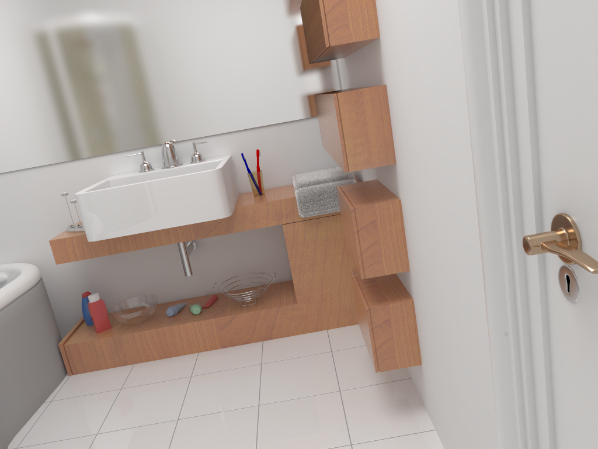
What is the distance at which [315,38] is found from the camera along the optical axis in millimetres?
1822

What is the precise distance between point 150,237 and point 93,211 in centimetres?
32

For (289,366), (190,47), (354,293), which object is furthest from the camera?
(190,47)

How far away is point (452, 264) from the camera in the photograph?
120cm

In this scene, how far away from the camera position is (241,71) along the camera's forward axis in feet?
8.71

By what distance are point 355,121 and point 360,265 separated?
1.52 ft

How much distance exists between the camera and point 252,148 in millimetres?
2758

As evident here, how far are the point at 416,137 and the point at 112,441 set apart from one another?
1.65 meters

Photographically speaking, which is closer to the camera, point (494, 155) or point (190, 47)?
point (494, 155)

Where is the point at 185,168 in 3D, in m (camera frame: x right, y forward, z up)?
(-0.57, 2.63, 0.29)

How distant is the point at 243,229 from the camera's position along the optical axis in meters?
2.49

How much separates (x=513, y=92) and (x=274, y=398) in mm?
1723

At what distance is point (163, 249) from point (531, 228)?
2.41m

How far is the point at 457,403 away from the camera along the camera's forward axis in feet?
4.56

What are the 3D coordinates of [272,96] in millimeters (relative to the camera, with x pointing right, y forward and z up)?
(-138, 2689, 663)

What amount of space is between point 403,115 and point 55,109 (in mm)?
1996

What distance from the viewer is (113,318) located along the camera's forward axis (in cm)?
284

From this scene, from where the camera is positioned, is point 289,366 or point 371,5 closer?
point 371,5

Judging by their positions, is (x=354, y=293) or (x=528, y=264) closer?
(x=528, y=264)

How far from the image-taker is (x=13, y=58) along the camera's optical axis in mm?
2595

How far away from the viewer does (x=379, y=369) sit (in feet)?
5.91

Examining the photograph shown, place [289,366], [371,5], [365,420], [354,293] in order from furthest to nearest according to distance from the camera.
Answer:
1. [289,366]
2. [354,293]
3. [365,420]
4. [371,5]

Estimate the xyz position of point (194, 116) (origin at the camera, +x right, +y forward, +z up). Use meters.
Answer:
(-0.54, 2.70, 0.56)
